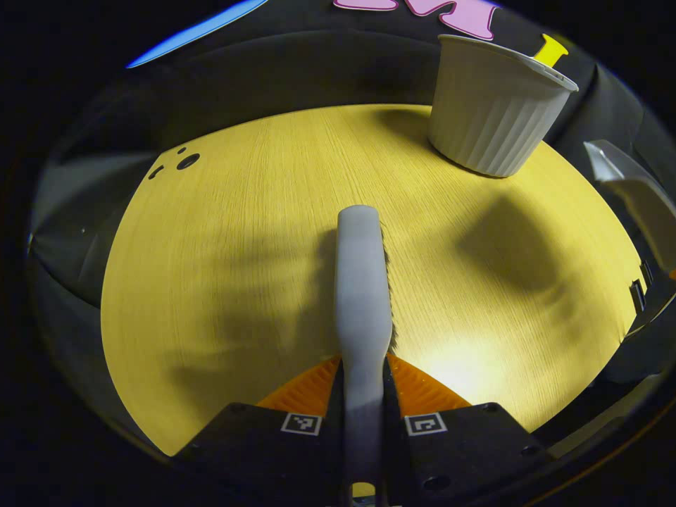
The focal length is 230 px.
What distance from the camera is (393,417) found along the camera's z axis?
0.228ft

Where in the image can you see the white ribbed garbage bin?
[496,105]

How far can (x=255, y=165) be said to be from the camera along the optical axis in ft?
0.884

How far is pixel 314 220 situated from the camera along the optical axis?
218mm

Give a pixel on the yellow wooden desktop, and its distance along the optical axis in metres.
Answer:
[253, 232], 0.215 metres

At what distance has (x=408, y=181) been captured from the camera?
24.1 centimetres

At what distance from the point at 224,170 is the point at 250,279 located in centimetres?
19.7

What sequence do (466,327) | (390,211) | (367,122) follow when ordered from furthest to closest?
(367,122) → (390,211) → (466,327)

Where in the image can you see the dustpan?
[643, 201]

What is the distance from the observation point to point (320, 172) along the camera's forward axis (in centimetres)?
25.4

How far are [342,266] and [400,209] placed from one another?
0.116 m

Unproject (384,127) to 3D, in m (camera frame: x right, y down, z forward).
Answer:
(0.069, -0.234, 0.309)

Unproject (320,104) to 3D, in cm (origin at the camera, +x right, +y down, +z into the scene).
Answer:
(-4.3, -32.6, 34.7)

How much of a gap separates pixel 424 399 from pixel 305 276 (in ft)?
0.463

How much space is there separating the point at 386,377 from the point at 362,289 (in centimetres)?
6.0

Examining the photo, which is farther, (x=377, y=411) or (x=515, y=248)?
(x=515, y=248)

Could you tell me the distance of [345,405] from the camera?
3.54 inches

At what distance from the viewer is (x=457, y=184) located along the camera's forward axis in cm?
23.8

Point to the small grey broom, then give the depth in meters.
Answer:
[360, 282], 0.131 meters

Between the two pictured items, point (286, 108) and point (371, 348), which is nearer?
point (371, 348)

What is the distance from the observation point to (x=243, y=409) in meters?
0.066
